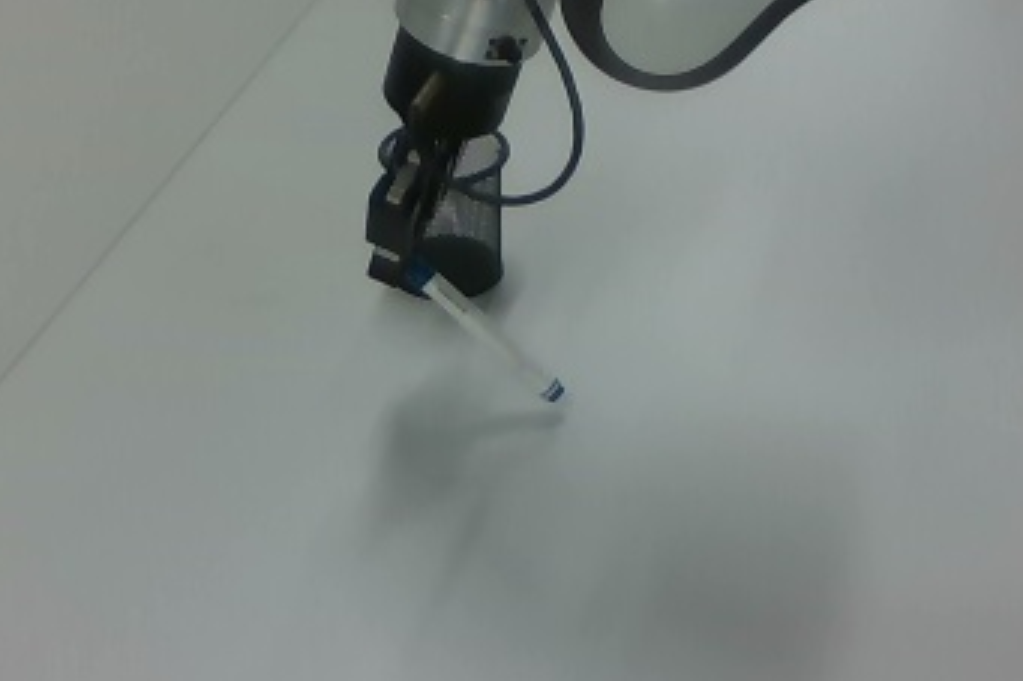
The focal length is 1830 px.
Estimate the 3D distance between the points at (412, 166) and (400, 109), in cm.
3.4
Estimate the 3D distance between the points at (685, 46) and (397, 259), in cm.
29.0
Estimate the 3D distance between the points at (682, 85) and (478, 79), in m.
0.140
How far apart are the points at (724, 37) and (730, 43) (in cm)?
0.6
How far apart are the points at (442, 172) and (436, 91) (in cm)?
6.4
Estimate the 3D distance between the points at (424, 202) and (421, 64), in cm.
9.9
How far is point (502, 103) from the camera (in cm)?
103.9
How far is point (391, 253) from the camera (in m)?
1.116
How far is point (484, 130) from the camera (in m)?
1.045
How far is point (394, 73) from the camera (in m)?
1.038
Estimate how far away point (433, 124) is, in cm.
103.5
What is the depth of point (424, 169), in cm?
105.0
